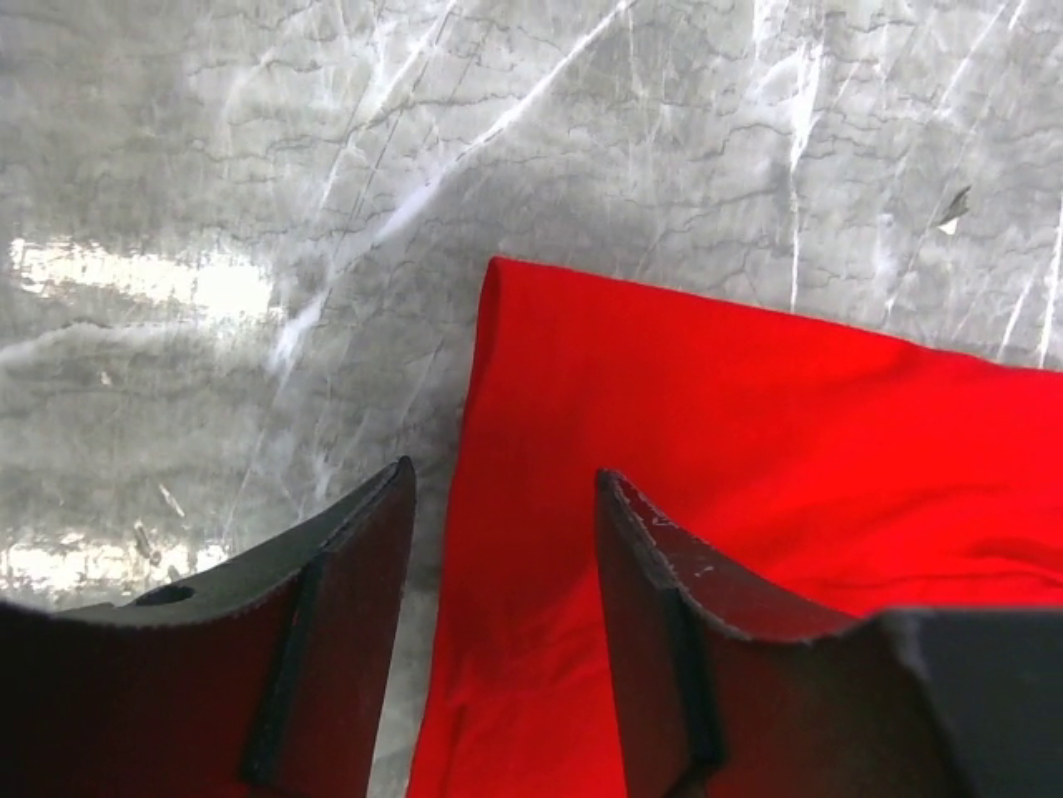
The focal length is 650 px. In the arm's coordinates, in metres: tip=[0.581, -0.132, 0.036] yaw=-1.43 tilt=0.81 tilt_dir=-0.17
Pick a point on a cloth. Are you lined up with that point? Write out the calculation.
Cloth: at (869, 469)
Spot straight below the gripper: (488, 467)
Error right in the picture ≈ 0.113 m
Error up in the picture ≈ -0.006 m
Picture right, in the arm's axes = (cos(yaw), sin(yaw)) = (cos(-1.43), sin(-1.43)) = (0.140, -0.990)
Picture up, in the arm's axes = (-sin(yaw), cos(yaw)) = (0.990, 0.140)
Move = error right × picture right + error up × picture up = 0.113 × (0.140, -0.990) + (-0.006) × (0.990, 0.140) = (0.010, -0.113) m
Goal = tip + move = (0.581, -0.132) + (0.010, -0.113) = (0.591, -0.245) m
Length of the move = √(0.010² + (-0.113)²) = 0.113 m
Lined up (within 0.02 m)? 0.113 ≥ 0.02, so no
